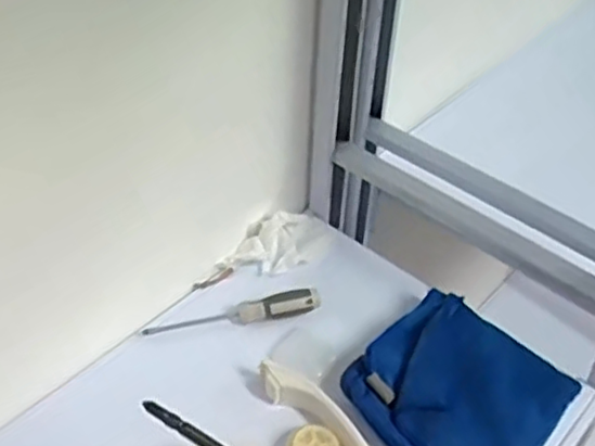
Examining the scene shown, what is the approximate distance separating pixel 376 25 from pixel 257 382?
39.6cm

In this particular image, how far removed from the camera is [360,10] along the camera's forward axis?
2.489 feet

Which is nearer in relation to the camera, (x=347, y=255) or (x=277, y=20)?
(x=277, y=20)

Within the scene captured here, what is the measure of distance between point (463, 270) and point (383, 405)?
56.6 cm

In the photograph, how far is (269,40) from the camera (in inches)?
30.46

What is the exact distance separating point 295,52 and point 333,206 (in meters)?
0.221

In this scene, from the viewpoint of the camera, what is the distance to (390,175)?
34.09 inches

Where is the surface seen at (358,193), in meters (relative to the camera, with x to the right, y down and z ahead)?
(0.077, -0.037, 0.937)

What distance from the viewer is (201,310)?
0.788m

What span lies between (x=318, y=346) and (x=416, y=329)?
104 millimetres

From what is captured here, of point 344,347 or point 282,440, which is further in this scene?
point 344,347

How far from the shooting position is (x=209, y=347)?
75.7cm

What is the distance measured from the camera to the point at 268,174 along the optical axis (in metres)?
0.864

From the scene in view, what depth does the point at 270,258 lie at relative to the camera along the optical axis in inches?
33.50

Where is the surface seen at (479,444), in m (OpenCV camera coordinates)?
(0.164, 0.199, 0.661)

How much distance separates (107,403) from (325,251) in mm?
296

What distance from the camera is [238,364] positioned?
0.748m

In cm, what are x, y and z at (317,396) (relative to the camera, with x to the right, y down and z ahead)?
(1.8, 16.1, 68.1)

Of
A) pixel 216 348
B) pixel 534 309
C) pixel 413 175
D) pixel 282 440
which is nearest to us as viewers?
pixel 282 440

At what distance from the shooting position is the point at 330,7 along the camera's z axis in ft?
2.468

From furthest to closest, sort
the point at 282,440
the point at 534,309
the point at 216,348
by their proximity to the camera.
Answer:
the point at 534,309 → the point at 216,348 → the point at 282,440

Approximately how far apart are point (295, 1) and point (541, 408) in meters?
0.466

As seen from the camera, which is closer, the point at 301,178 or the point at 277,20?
the point at 277,20
